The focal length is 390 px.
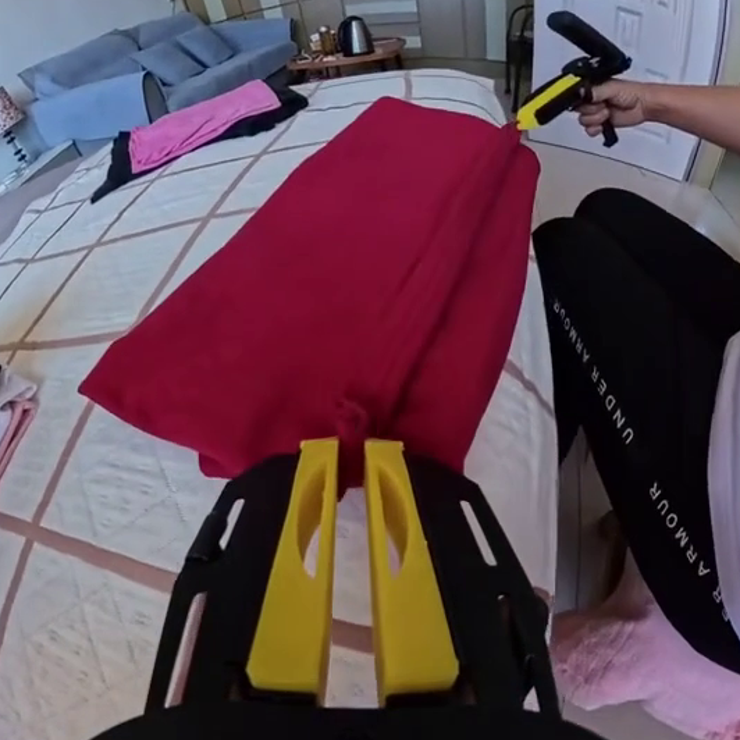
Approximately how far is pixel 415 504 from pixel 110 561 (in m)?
0.21

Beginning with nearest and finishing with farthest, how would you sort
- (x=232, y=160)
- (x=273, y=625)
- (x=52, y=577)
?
(x=273, y=625) → (x=52, y=577) → (x=232, y=160)

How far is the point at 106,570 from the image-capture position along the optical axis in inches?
7.22

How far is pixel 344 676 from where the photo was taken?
14.7 cm

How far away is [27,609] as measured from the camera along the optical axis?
0.17 m

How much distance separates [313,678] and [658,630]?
480 mm

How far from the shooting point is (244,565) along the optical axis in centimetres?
7.3

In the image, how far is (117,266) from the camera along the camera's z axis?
412 mm

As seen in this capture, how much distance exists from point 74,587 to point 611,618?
55.1 cm

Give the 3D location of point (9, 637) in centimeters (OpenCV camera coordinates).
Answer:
(-25.6, 17.4, 15.2)

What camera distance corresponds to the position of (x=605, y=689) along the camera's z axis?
0.31m

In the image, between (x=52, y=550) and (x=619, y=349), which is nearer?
(x=52, y=550)

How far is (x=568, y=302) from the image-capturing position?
44.8 centimetres

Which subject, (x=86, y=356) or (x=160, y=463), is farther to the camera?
(x=86, y=356)

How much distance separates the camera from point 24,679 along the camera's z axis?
0.13 metres

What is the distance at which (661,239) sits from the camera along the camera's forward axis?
436 millimetres

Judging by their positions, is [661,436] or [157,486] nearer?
[157,486]

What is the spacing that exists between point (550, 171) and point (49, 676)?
2297mm

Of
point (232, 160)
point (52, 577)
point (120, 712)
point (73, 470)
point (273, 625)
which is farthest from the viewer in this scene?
point (232, 160)

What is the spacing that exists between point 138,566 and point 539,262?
0.56m

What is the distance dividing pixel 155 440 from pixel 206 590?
0.688 ft

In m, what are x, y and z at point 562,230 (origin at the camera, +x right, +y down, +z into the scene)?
(0.265, -0.201, 0.499)

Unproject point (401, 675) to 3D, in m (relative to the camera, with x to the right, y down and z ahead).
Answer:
(0.007, 0.052, 0.053)
